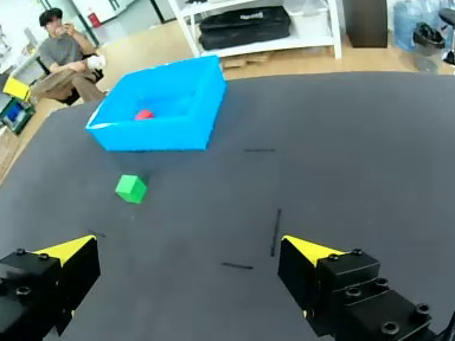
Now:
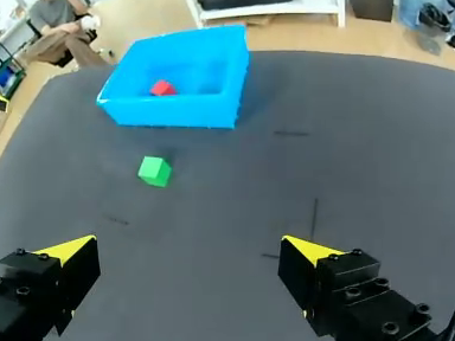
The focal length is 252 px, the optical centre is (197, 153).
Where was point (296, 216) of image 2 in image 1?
[261, 226]
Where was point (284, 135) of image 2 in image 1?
[254, 152]
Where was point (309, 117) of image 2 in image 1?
[279, 134]
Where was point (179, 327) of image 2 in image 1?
[142, 335]
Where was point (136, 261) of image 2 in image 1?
[109, 271]
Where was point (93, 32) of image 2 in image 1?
[99, 72]
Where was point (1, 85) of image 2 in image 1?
[11, 120]
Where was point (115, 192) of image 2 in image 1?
[97, 209]
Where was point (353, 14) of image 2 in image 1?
[350, 44]
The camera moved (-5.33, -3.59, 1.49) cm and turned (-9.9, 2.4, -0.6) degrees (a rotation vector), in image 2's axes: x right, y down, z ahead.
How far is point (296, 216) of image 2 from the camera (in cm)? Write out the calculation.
Match in image 1: (261, 226)
Lens distortion: too large to triangulate
Estimated depth ≈ 26.6 cm
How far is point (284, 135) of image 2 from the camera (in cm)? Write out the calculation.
Match in image 1: (254, 152)
Lens distortion: too large to triangulate
Estimated depth ≈ 32.5 cm
